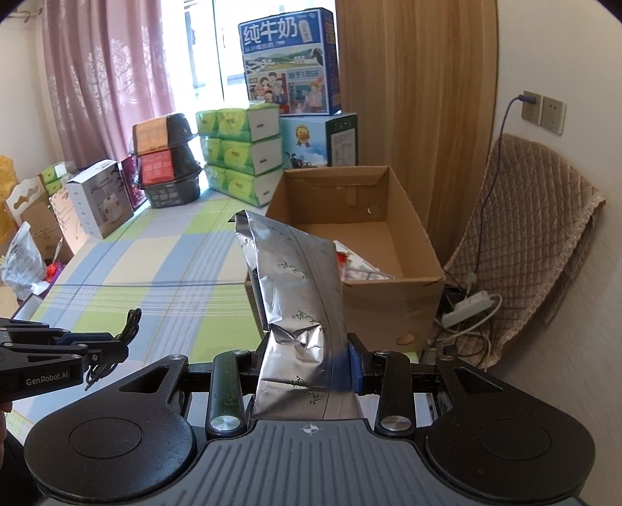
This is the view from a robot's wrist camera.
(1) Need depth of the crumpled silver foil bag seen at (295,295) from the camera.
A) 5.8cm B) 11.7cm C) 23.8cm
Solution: B
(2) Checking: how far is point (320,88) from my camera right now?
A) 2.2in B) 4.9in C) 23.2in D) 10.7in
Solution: C
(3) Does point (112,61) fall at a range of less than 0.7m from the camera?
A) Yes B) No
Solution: B
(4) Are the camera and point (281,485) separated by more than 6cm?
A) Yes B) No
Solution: B
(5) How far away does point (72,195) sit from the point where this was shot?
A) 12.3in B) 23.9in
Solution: B
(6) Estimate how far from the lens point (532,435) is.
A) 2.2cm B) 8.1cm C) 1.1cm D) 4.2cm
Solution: D
